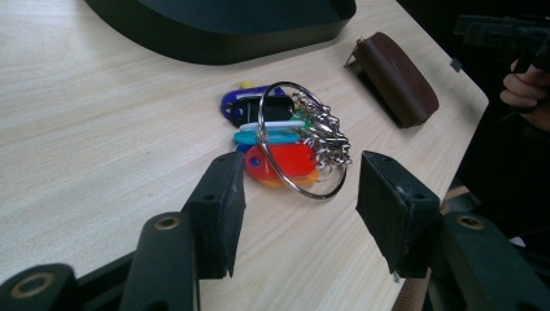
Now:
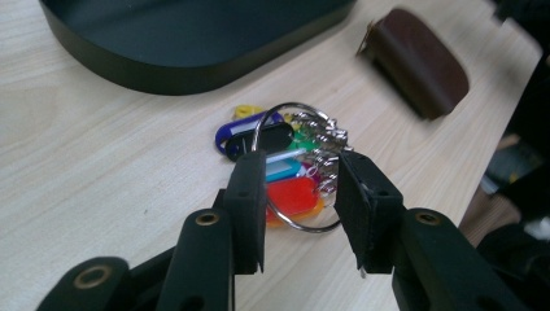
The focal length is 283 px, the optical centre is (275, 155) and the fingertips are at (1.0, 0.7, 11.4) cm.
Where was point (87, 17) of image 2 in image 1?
out of view
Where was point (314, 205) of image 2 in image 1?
[311, 172]
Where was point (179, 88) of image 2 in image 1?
[191, 53]
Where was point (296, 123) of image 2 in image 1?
[296, 100]
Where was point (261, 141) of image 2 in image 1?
[265, 108]
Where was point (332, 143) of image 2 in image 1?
[327, 125]
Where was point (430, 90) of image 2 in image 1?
[408, 98]
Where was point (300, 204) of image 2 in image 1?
[298, 168]
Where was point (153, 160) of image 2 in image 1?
[161, 109]
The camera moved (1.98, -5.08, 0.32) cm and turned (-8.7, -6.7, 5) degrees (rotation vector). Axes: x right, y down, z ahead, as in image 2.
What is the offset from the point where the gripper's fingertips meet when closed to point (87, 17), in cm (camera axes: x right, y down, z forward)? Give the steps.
Match in image 1: out of view, so can't triangulate
Depth by eye ≈ 18.9 cm
Right of the camera ≈ -12.7 cm
Down from the camera ≈ -9.4 cm
Offset = (right, down, depth) − fingertips = (-12.7, -9.4, 18.9) − (1.0, 0.7, 11.4) = (-13.7, -10.1, 7.5) cm
Would closing now pinch that exact spot? no
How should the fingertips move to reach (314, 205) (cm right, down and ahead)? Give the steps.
Match in image 1: (311, 172)
Lens distortion: small
With the camera's turn undone = (311, 172) rotated by (8.7, 6.7, -5) degrees = (345, 124)
Shift in y = 124 − 205 = -81 px
Pixels from centre = 124 − 155 = -31 px
Depth = (focal length × move down − pixels from centre × move ahead) ÷ shift = (283 × (-5.08) − (-31) × 0.32) ÷ (-81) = (-1437.64 − (-9.92)) ÷ (-81) = -1427.72 ÷ (-81) = 17.6 cm
Right of the camera = (x − centre x) × depth ÷ focal length = (314 − 275) × 17.6 ÷ 283 = 2.4 cm
Down from the camera = (y − centre y) × depth ÷ focal length = (205 − 155) × 17.6 ÷ 283 = 3.1 cm
Offset = (right, down, depth) − fingertips = (2.4, 3.1, 17.6) − (1.0, 0.7, 11.4) = (1.4, 2.4, 6.2) cm
Would closing now pinch that exact spot? no
